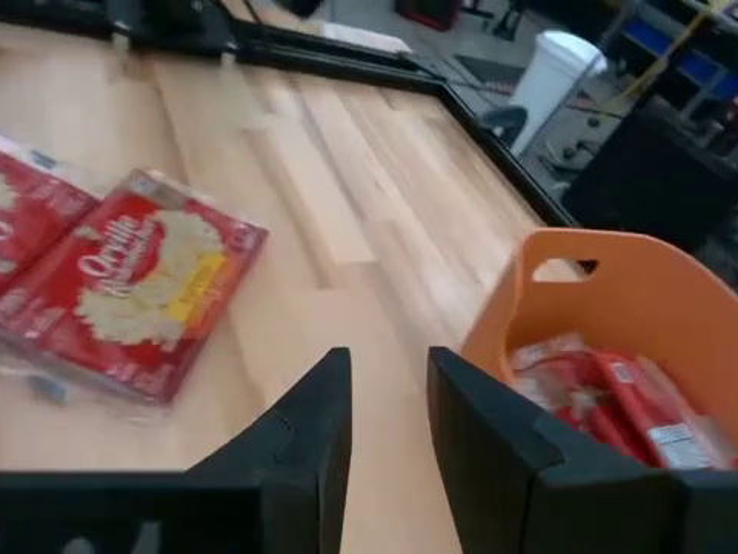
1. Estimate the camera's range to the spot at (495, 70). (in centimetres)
Roughly 367.5 centimetres
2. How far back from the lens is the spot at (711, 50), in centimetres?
Roughly 254.6 centimetres
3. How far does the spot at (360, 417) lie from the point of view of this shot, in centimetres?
Roughly 30.3 centimetres
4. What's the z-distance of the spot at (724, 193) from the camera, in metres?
Roughly 2.023 metres
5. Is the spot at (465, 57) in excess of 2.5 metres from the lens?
Yes
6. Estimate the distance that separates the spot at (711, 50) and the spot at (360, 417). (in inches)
Roughly 120.9 inches
